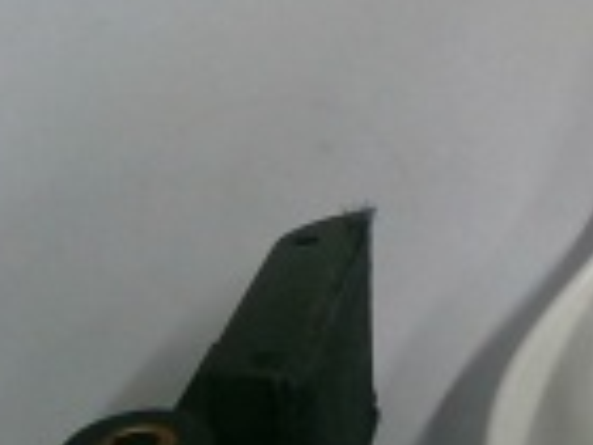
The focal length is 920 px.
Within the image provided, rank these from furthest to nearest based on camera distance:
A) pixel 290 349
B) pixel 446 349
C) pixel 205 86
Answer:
pixel 205 86 > pixel 446 349 > pixel 290 349

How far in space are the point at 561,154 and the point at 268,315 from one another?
78 mm

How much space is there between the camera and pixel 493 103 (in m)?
0.146

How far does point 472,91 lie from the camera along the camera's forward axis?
0.147 meters

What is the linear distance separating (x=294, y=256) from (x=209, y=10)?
0.244 feet

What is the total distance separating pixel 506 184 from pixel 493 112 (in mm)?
14

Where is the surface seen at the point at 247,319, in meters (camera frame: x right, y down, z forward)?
(-0.004, 0.008, 0.079)

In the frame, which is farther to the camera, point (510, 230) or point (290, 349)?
point (510, 230)

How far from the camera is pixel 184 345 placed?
0.126 metres

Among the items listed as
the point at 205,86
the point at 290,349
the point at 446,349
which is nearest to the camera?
the point at 290,349

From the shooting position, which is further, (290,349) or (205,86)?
(205,86)

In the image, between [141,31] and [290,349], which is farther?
[141,31]

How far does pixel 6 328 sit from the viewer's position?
12.7 cm

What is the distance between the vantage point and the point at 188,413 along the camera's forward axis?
2.84 inches

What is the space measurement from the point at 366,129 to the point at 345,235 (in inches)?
2.03

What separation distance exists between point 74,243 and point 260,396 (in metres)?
0.068

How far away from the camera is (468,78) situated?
14.9 centimetres

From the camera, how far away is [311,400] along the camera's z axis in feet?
0.236

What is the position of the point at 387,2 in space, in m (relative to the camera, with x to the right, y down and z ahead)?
(0.016, -0.037, 0.156)

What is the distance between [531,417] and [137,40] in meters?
0.083

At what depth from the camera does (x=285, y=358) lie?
0.073 m

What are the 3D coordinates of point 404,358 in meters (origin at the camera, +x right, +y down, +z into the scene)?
(0.015, 0.018, 0.125)

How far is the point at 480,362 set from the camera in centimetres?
12.5
